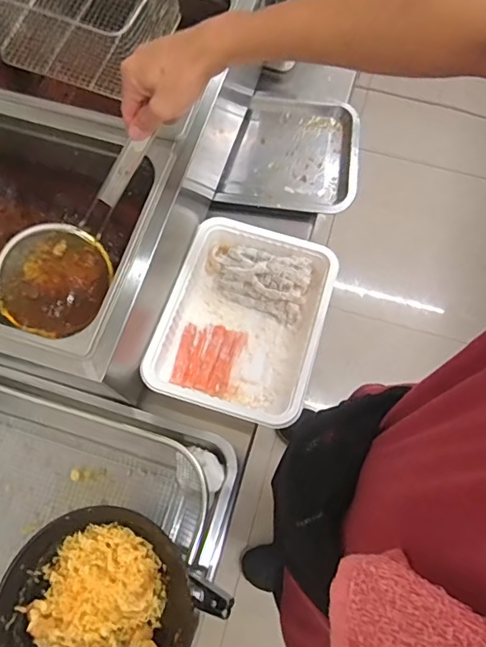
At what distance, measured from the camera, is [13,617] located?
0.465 m

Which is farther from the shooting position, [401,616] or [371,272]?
[371,272]

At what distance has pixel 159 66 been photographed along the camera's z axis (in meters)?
0.446

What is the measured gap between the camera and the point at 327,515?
17.90 inches

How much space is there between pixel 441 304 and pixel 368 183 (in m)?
0.480

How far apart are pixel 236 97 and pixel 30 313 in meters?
0.480

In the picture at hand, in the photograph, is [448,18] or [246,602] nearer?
[448,18]

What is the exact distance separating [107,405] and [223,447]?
0.503 feet

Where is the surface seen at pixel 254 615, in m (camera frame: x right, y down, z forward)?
(0.029, 0.732, 1.252)

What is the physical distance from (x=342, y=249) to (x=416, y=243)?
237 mm

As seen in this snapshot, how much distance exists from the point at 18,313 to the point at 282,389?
0.335 meters

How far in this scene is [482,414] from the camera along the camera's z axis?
313 millimetres

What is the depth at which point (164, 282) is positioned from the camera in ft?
2.220

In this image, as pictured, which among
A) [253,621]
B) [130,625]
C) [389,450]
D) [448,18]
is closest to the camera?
[448,18]

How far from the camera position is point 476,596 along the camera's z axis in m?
0.256

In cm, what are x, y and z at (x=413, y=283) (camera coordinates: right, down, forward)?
(57.1, -13.4, 167.4)

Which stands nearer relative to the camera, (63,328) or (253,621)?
(63,328)

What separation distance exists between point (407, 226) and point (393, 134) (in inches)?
12.18

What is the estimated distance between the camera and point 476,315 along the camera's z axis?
162.1cm

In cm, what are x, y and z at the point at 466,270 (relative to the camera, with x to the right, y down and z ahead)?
(72.1, -17.2, 161.2)

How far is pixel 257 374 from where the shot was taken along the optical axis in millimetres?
655

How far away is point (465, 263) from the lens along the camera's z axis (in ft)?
5.285

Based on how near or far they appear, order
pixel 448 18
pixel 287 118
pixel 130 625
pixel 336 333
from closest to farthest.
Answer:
pixel 448 18 → pixel 130 625 → pixel 287 118 → pixel 336 333
